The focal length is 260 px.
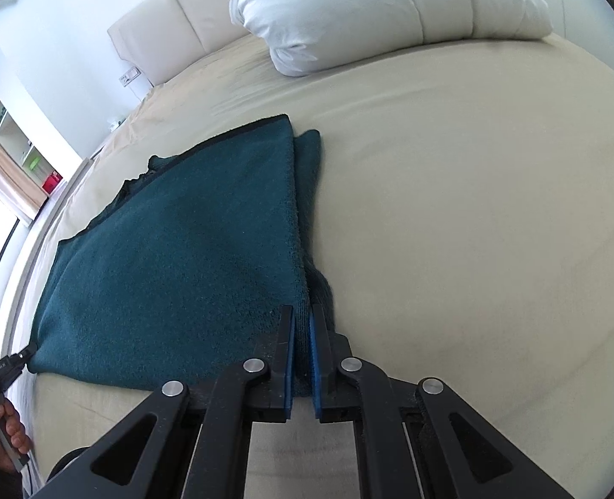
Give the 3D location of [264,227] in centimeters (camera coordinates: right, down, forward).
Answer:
(-2.8, -1.5, 17.3)

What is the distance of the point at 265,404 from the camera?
6.5cm

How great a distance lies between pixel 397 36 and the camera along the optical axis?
0.28m

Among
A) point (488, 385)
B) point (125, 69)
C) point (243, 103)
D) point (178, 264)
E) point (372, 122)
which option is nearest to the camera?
point (488, 385)

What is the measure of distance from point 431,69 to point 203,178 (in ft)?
1.04

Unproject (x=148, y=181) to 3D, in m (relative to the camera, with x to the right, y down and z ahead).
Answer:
(-0.204, -0.087, 0.286)

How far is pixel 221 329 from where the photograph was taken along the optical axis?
14.5 centimetres

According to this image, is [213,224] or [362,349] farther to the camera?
[213,224]

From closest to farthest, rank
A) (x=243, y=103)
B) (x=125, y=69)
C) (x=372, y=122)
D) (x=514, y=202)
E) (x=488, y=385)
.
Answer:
(x=488, y=385)
(x=514, y=202)
(x=372, y=122)
(x=243, y=103)
(x=125, y=69)

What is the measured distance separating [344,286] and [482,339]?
0.08 metres

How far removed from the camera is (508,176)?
0.15 meters

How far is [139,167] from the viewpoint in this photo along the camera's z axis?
0.40 m

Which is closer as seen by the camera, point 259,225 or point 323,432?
point 323,432

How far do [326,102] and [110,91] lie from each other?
7.013 feet

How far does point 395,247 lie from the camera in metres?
0.15

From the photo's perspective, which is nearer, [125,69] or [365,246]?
[365,246]

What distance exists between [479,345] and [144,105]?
1.51 metres

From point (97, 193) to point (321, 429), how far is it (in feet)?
2.01

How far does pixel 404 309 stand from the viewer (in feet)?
0.43

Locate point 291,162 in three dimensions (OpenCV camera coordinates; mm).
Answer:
(-13, -71, 206)

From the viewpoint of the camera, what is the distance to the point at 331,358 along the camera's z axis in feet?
0.27

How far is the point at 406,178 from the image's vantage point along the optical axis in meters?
0.18

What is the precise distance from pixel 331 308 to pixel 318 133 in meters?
0.17
